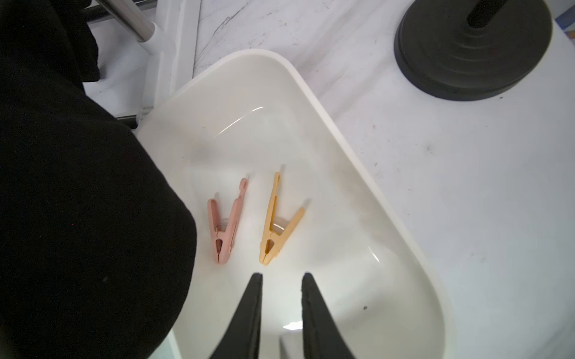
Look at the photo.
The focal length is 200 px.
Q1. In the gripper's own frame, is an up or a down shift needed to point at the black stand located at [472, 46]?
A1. up

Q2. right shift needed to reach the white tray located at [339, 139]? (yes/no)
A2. yes

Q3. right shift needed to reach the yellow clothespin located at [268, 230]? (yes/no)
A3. no

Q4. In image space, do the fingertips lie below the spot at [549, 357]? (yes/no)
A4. no

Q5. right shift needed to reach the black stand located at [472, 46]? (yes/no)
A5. yes

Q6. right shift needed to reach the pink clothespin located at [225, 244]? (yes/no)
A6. no

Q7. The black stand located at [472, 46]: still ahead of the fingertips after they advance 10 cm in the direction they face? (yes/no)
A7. yes

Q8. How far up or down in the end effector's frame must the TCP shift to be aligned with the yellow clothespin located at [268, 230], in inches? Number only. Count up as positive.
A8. -1.5

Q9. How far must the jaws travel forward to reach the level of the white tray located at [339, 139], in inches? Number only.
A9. 2.4

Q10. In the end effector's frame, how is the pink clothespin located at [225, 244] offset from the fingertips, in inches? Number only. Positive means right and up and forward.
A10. -2.1, -2.2, 3.1

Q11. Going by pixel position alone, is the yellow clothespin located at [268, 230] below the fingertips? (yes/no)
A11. no

